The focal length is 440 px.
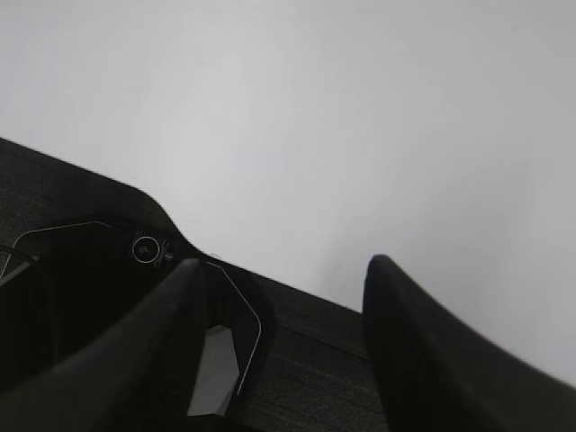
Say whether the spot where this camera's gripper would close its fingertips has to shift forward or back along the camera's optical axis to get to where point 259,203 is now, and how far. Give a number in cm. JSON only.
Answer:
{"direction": "forward", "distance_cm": 16.0}

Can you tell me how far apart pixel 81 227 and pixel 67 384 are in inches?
35.08

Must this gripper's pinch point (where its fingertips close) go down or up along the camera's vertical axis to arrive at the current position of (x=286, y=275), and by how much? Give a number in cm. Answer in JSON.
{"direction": "down", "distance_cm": 2.3}

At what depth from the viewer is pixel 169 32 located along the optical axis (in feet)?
0.952

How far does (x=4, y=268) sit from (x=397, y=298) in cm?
98.7

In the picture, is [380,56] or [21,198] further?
[21,198]

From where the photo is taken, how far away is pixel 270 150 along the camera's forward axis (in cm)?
28.3

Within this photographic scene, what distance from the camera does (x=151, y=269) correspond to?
0.815m

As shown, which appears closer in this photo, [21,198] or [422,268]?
[422,268]

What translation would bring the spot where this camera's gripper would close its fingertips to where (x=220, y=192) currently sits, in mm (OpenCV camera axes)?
(-43, -29, 161)

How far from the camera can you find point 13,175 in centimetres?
98.6

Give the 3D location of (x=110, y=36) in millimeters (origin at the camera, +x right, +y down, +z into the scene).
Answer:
(-117, -106, 291)

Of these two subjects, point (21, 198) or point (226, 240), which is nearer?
point (226, 240)

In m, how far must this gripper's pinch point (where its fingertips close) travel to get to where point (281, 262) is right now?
0.158

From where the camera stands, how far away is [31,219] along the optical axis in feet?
3.220

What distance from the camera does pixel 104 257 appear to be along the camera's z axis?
858 mm

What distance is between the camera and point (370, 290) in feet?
0.367

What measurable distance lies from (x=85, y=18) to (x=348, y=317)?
80.9 cm

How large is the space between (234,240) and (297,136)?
78mm

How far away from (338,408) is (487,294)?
0.789 meters

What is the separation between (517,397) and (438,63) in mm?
259

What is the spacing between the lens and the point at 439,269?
27.6 cm

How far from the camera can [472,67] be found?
0.284m

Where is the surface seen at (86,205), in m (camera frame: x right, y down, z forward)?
(-0.446, 0.016, 0.978)

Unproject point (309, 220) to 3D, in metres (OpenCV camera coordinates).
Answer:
(0.012, 0.014, 0.280)
